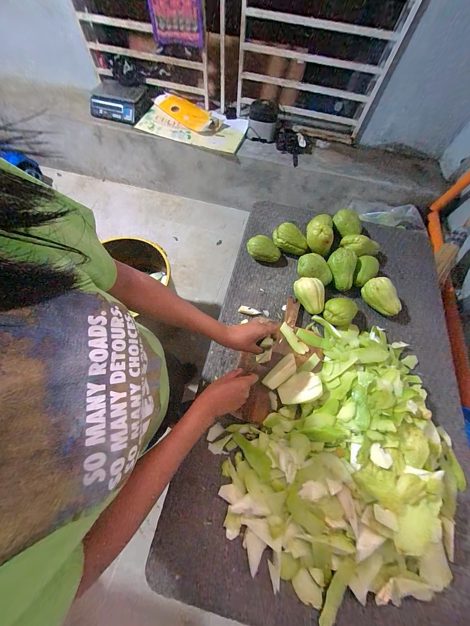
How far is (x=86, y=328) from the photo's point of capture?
19.9 cm

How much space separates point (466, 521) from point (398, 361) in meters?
0.371

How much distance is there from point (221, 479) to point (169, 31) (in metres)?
2.141

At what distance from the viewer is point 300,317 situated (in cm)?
68.5

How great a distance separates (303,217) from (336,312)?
0.442 metres

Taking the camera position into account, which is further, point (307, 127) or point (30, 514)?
point (307, 127)

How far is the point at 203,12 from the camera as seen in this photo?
1.149m

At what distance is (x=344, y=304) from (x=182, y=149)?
5.066 feet

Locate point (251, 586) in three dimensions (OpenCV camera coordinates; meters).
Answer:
(0.034, 0.559, 0.426)

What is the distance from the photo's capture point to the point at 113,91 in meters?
1.431

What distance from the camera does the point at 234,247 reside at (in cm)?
164.5

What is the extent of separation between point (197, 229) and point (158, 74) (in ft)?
3.321

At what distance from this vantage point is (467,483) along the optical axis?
1.659 feet

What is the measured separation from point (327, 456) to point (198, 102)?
2210 mm

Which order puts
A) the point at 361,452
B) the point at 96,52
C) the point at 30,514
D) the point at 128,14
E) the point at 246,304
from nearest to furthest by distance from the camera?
the point at 30,514 < the point at 361,452 < the point at 246,304 < the point at 128,14 < the point at 96,52

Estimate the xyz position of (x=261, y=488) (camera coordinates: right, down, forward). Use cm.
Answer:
(6.2, 40.0, 47.4)

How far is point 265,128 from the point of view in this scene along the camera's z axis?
1417mm

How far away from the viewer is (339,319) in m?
0.620

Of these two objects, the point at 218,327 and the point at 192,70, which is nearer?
the point at 218,327

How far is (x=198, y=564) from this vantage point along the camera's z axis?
1.457 ft

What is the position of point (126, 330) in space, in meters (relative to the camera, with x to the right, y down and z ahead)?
(-0.121, 0.018, 0.230)

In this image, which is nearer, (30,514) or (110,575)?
(30,514)

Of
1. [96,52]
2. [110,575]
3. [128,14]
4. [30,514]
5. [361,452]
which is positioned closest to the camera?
[30,514]
